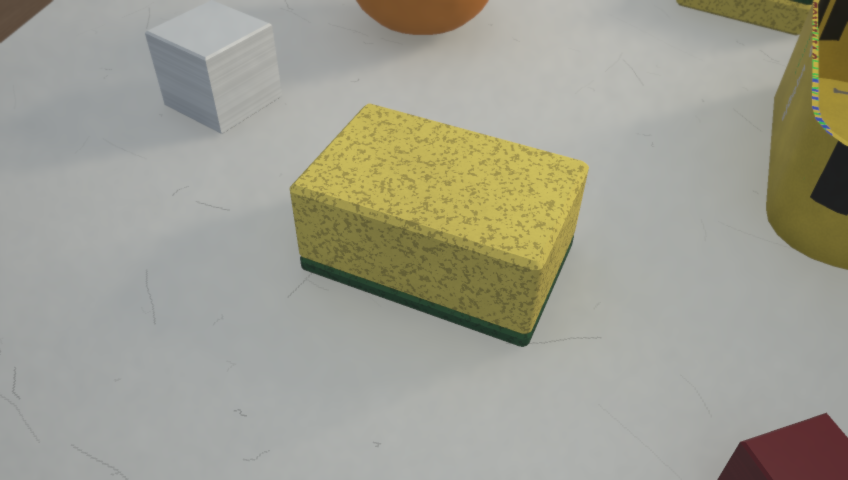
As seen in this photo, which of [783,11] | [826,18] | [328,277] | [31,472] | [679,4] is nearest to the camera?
[31,472]

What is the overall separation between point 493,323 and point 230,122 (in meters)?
0.163

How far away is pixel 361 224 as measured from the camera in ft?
0.775

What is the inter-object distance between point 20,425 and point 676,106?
301 mm

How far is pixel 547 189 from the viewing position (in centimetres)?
24.1

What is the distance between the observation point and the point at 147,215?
288 mm

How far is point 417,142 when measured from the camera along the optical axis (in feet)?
0.848

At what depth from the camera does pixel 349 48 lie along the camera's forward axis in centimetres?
38.5

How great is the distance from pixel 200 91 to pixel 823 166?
250 millimetres

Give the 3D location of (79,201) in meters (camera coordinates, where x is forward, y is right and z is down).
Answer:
(0.294, -0.140, -0.016)

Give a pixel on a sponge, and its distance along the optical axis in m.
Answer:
(440, 219), 0.229 m

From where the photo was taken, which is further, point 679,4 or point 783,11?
point 679,4

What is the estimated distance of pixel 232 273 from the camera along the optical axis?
0.873 ft

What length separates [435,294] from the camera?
243mm

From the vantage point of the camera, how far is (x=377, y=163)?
0.818ft

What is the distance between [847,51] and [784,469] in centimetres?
25.3

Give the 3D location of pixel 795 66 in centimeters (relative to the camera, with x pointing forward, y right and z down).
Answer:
(32.0, 16.4, -7.7)

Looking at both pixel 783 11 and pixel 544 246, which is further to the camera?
pixel 783 11
